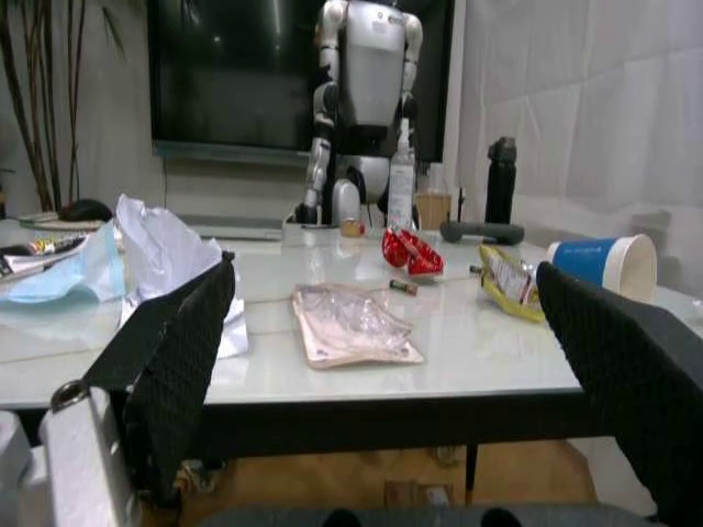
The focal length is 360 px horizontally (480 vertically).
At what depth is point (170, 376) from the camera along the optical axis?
82 millimetres

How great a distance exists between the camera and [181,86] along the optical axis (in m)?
2.300

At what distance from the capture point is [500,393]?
299 mm

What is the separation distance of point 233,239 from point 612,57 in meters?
1.583

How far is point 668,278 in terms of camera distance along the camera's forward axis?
1.191 meters

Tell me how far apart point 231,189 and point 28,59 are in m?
1.231

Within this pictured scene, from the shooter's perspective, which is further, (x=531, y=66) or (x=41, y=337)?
(x=531, y=66)

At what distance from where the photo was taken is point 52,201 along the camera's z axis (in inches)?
86.55

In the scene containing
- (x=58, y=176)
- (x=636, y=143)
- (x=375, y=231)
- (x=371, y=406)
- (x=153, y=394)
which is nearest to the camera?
(x=153, y=394)

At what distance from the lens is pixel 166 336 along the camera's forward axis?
8.1 cm

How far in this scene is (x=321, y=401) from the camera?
0.907 feet

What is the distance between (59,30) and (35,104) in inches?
18.05

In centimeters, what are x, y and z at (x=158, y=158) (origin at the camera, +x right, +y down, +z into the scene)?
(-134.3, -56.5, 246.9)

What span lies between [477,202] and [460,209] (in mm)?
146

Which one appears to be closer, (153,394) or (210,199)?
(153,394)

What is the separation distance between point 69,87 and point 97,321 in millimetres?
2513

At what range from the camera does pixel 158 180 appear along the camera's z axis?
249.1cm

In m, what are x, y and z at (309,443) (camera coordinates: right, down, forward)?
(-0.033, 0.108, 0.289)

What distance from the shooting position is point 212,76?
2.318m

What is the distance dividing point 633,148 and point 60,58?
3.100 meters

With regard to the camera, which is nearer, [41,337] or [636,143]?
[41,337]

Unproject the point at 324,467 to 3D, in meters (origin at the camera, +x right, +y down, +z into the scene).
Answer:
(-0.107, 0.630, 1.478)

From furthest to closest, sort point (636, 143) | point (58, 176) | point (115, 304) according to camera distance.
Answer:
1. point (58, 176)
2. point (636, 143)
3. point (115, 304)
